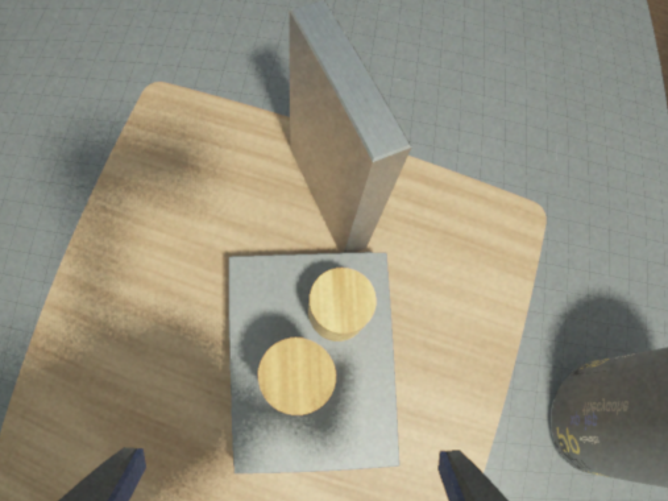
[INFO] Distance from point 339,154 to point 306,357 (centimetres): 8.0
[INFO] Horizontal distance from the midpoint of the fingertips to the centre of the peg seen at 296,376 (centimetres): 2.6
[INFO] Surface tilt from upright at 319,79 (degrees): 1
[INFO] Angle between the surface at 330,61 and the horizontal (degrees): 1
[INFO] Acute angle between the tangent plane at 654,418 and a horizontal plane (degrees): 90
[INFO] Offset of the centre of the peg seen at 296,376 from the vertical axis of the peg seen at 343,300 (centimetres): 3.8
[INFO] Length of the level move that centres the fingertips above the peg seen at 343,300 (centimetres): 6.3
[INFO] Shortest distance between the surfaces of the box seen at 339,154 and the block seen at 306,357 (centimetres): 0.5
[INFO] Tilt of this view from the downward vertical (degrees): 16
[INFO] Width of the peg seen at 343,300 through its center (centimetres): 2.8
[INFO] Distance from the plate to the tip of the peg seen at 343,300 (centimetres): 3.2
